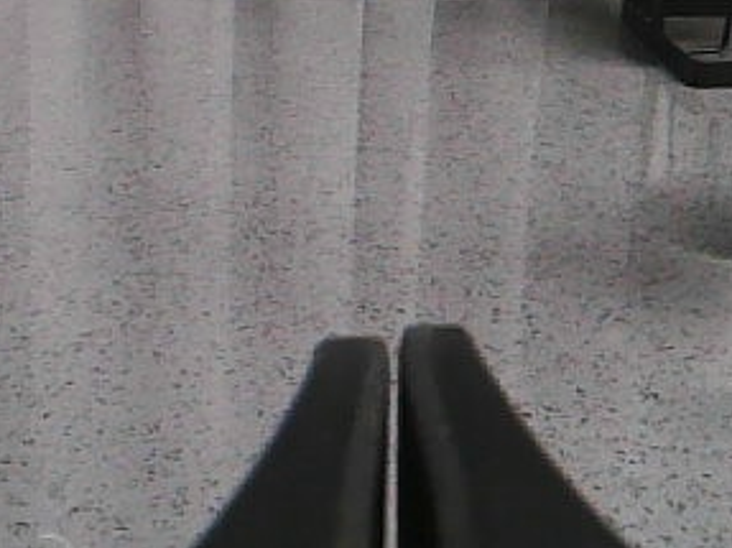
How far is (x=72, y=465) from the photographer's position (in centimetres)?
33.9

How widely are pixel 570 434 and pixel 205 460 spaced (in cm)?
9.8

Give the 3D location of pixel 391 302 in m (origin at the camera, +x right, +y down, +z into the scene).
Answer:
(0.008, 0.009, 0.414)

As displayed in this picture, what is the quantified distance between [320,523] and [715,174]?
17.81 inches

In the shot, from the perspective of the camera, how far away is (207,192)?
0.49m

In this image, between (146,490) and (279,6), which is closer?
(146,490)

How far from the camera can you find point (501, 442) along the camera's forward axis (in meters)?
0.09

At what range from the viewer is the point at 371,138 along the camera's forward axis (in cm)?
54.4

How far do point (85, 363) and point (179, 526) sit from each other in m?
0.08

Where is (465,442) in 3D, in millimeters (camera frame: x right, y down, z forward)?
(7, 12, 93)

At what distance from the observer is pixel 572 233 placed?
18.13 inches

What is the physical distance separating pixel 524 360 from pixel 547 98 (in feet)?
0.80

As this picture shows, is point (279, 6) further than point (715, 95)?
Yes

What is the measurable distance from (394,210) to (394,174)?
0.112 ft

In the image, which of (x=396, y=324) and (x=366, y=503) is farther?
(x=396, y=324)

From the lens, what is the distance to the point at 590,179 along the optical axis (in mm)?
504

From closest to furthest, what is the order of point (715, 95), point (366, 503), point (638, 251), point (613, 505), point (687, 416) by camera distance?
point (366, 503), point (613, 505), point (687, 416), point (638, 251), point (715, 95)

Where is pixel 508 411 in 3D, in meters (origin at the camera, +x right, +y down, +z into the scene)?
(0.011, 0.010, 0.098)

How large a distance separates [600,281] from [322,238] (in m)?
0.10

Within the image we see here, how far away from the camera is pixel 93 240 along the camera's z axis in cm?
45.5

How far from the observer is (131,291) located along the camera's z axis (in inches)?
16.62

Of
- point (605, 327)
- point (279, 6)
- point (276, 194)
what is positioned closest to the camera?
point (605, 327)

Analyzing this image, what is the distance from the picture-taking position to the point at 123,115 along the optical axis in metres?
0.57
